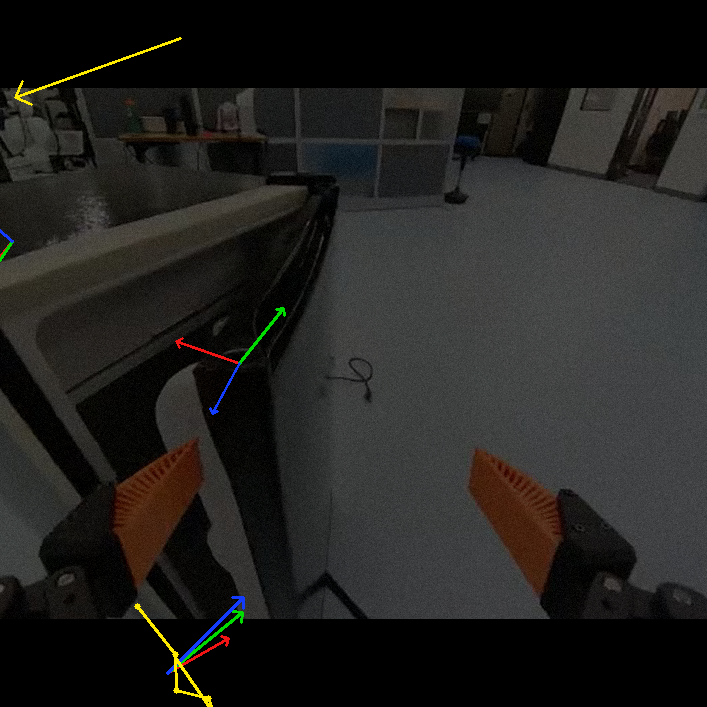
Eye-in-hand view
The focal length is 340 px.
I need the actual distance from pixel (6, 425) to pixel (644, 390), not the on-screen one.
6.5 feet

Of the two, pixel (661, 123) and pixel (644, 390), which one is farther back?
pixel (661, 123)

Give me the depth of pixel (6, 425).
0.8 feet

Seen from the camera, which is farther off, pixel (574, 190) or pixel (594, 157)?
pixel (594, 157)

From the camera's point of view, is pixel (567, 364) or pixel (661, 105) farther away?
pixel (661, 105)

